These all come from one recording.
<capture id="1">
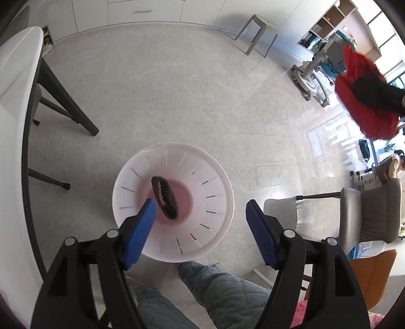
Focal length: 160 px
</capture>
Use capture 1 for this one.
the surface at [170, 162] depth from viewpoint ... 40.7 cm
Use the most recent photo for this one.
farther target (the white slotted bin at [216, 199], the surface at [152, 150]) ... The white slotted bin at [216, 199]
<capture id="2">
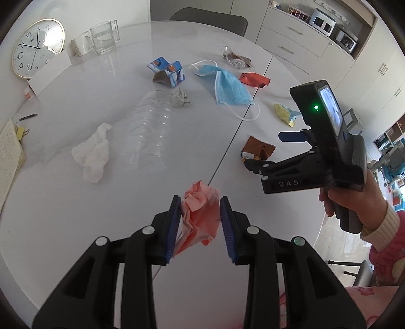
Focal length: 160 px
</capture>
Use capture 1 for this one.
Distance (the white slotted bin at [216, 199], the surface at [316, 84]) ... 229.1 cm
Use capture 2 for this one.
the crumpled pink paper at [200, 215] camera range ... 10.6 cm
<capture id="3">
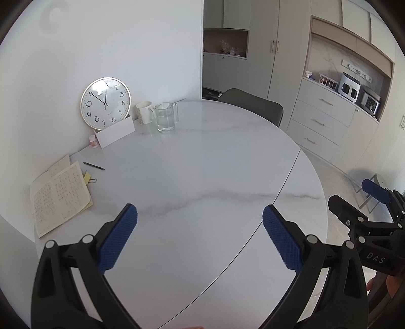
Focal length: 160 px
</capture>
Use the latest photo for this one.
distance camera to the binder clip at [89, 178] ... 48.4 cm
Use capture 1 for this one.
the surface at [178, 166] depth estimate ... 43.3 cm
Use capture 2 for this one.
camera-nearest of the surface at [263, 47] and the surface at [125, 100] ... The surface at [125, 100]
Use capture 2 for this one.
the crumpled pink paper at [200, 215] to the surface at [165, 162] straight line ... 14.7 cm
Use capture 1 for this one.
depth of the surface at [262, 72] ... 130.4 cm
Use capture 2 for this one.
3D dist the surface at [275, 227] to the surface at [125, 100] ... 37.4 cm
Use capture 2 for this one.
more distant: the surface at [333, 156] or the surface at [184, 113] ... The surface at [184, 113]
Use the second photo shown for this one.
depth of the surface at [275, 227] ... 21.2 cm
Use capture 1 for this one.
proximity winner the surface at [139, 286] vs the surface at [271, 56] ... The surface at [139, 286]
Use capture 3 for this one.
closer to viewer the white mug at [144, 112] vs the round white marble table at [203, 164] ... The round white marble table
